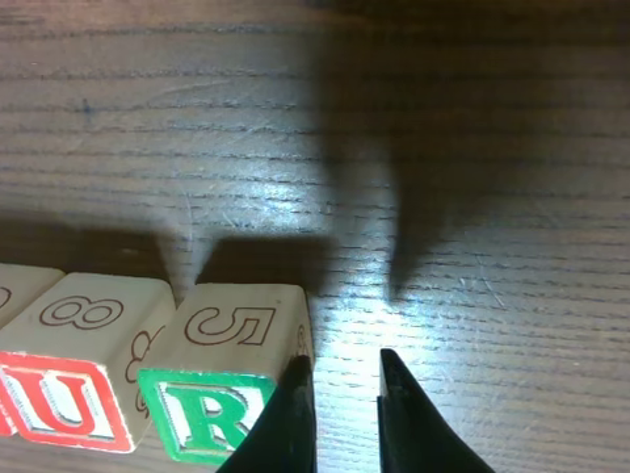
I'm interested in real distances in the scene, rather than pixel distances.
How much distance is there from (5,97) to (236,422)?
0.287 feet

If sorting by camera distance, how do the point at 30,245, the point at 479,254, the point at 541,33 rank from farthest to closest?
the point at 30,245
the point at 479,254
the point at 541,33

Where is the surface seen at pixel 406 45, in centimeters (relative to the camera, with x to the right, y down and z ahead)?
(1.7, -3.5, 7.7)

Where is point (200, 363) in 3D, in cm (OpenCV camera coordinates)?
(-2.3, 2.5, 8.7)

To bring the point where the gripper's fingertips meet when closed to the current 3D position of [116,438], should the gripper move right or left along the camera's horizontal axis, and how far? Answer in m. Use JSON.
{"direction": "left", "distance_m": 0.050}

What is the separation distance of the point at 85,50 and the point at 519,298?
0.359ft

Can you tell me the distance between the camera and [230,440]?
9.3cm

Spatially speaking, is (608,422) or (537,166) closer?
(537,166)

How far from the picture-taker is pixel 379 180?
9.1 centimetres

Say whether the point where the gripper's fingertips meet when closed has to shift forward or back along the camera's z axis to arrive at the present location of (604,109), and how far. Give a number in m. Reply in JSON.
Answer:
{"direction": "back", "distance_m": 0.019}

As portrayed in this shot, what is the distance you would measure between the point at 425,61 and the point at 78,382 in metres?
0.096

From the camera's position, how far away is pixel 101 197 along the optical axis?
10.5 cm

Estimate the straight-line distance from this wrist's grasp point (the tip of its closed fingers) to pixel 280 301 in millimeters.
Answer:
24

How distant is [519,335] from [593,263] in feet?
0.082

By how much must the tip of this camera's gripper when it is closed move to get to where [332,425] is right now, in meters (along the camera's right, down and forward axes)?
(0.001, 0.023, 0.036)

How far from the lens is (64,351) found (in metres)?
0.091

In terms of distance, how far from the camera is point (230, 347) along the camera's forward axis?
8.9cm

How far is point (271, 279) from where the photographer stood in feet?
0.355

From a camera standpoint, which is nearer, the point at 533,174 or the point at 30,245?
the point at 533,174

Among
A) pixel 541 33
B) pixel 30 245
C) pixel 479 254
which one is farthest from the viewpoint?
pixel 30 245

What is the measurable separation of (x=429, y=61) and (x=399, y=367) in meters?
0.058

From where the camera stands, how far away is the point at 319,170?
92mm

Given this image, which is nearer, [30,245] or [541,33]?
[541,33]

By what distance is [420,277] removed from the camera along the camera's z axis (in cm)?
10.0

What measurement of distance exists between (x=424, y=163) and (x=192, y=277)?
6.5cm

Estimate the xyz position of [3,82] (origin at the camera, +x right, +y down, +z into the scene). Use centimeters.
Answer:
(-6.8, -3.4, 9.5)

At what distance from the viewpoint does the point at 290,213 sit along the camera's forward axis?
98 millimetres
